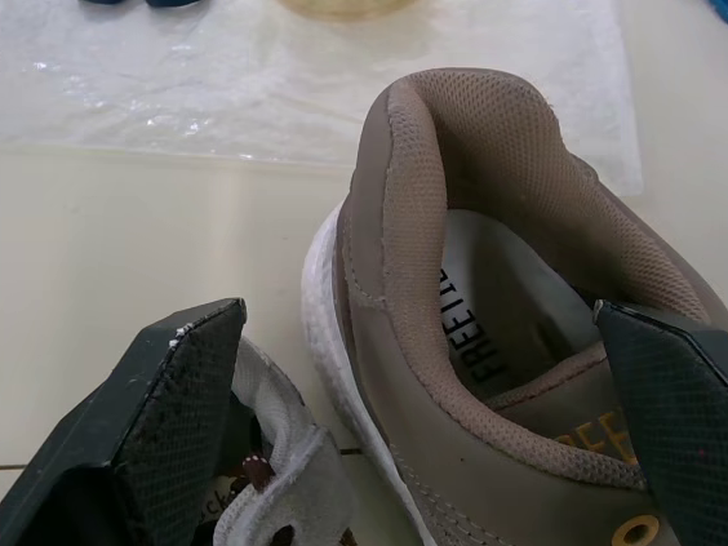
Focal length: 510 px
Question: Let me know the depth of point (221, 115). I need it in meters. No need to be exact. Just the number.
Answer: 0.25

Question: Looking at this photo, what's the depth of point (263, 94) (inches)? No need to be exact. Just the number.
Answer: 10

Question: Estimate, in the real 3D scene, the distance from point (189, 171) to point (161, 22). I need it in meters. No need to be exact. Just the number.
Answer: 0.11

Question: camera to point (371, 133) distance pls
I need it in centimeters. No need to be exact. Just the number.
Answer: 11

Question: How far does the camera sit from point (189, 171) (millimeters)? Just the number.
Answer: 228

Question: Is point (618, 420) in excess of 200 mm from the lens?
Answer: Nope.

